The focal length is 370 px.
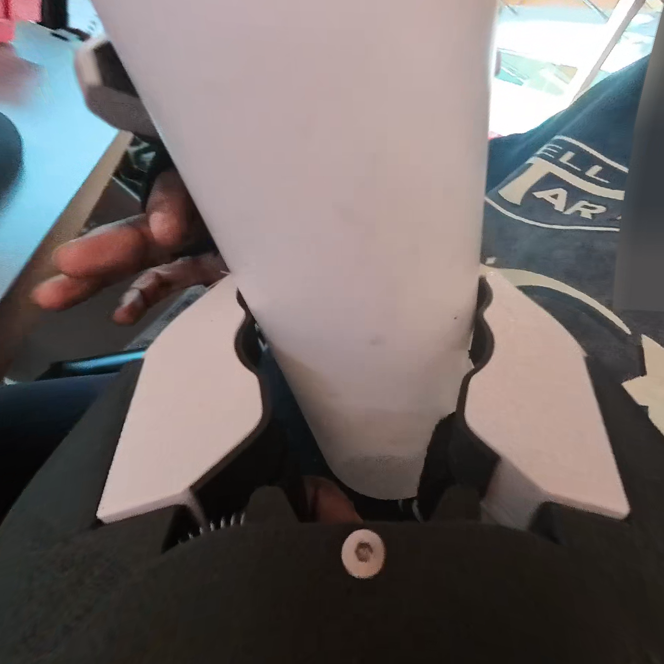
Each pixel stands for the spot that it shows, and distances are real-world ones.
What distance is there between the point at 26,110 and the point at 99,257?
224 millimetres

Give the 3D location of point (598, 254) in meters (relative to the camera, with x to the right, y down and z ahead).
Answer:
(0.142, -0.041, 0.180)

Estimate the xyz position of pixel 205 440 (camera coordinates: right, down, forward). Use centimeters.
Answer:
(-2.3, 2.0, 7.3)

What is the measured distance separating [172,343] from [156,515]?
0.044 m

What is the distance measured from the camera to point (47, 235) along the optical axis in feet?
0.579

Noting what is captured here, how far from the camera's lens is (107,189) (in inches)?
23.39

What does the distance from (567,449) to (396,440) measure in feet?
0.223

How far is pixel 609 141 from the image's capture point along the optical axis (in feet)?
0.699

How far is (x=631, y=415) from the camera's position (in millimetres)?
69

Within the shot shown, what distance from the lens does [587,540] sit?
0.054m

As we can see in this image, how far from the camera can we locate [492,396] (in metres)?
0.076

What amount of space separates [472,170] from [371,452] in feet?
0.320

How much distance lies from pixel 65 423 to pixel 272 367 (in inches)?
7.24

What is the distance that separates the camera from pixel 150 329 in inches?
28.61

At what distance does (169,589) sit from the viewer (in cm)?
5.1

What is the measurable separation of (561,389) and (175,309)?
2.041 ft

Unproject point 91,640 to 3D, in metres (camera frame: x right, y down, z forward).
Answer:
(-0.027, 0.035, 0.049)

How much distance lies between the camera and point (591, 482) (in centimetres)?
6.0
